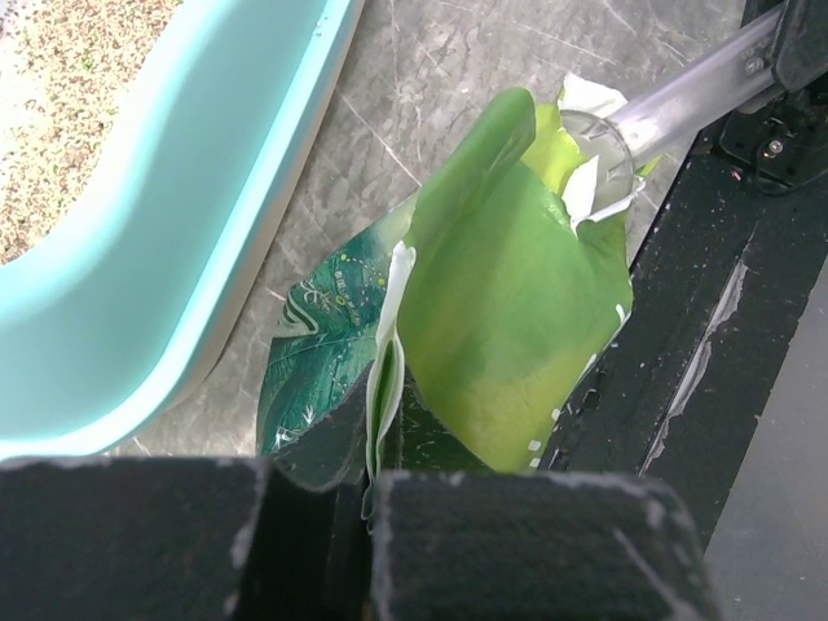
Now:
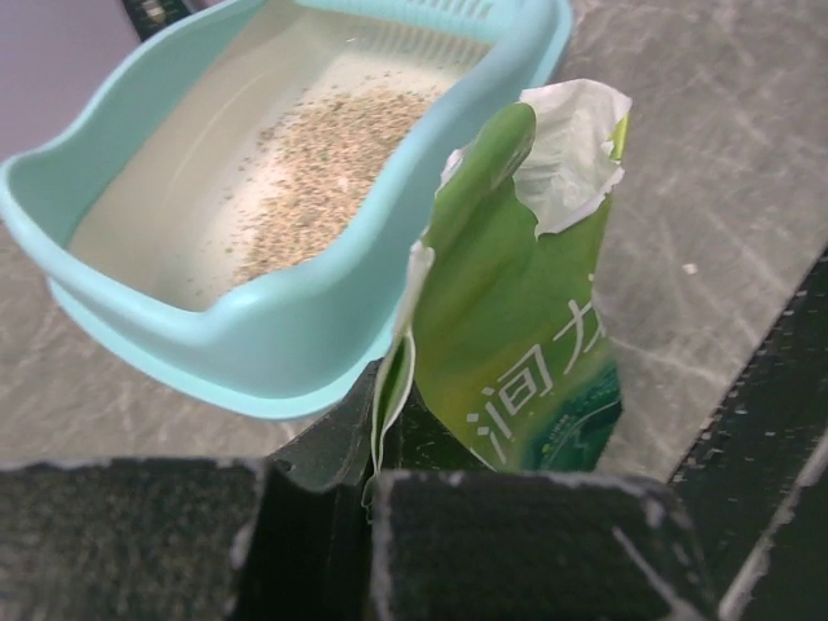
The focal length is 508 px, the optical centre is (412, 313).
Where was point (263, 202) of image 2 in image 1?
[11, 134]
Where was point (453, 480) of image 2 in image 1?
on the gripper
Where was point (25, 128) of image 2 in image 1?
out of view
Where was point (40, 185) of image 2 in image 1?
out of view
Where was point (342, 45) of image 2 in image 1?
out of view
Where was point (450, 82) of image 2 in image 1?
out of view
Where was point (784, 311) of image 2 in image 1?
[653, 227]
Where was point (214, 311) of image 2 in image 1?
out of view
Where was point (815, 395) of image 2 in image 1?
[683, 317]
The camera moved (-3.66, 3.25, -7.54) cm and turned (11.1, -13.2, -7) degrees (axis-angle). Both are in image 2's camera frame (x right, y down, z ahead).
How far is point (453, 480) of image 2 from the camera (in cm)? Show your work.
Match in image 1: it moves with the camera, so can't triangulate
Estimated depth: about 3.4 cm
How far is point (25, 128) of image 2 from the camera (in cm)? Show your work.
Match in image 1: out of view, so can't triangulate
Estimated depth: about 58.5 cm
